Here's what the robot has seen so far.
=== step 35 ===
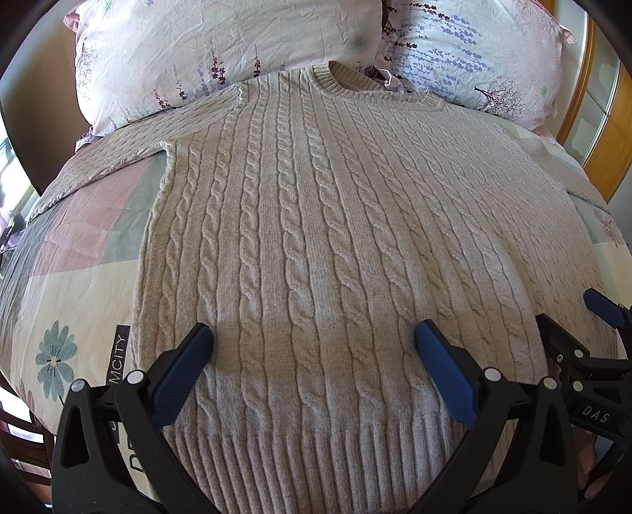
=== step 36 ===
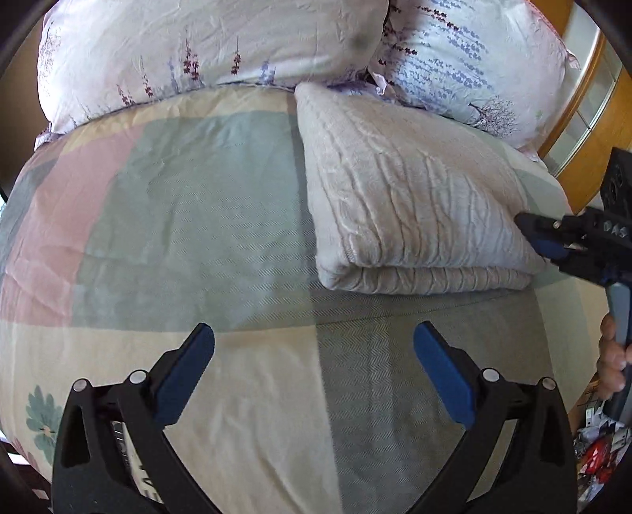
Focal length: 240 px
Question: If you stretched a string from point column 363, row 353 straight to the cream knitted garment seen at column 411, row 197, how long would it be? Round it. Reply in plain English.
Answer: My estimate is 8 centimeters.

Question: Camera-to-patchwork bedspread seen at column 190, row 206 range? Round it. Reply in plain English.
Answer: Roughly 15 centimeters.

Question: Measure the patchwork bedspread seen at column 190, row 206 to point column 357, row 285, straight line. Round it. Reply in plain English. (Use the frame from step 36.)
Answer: Roughly 12 centimeters.

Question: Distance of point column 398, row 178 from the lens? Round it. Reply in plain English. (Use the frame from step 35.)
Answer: The camera is 16 centimeters from point column 398, row 178.

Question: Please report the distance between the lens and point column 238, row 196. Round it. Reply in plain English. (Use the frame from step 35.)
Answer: 15 centimeters, roughly.

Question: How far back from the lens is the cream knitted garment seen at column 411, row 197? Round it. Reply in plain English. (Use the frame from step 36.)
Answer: Approximately 10 centimeters.

